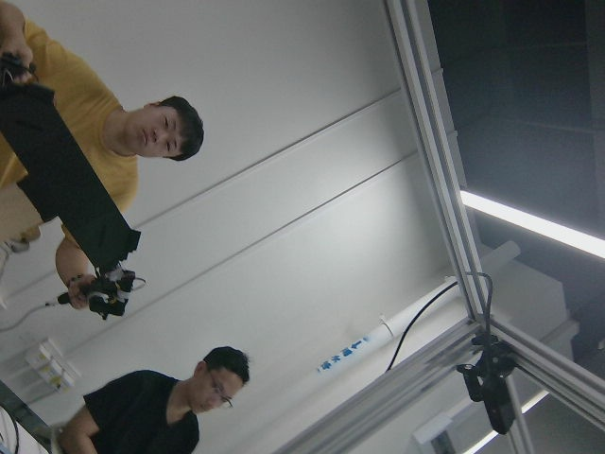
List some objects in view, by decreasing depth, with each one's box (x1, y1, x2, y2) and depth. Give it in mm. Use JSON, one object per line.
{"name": "white pipe", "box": [317, 241, 520, 375], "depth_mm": 2770}
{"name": "white wall socket", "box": [26, 340, 80, 393], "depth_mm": 2341}
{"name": "black cloth", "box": [84, 371, 199, 454], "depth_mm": 1628}
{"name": "black camera mount", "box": [457, 333, 516, 434], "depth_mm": 583}

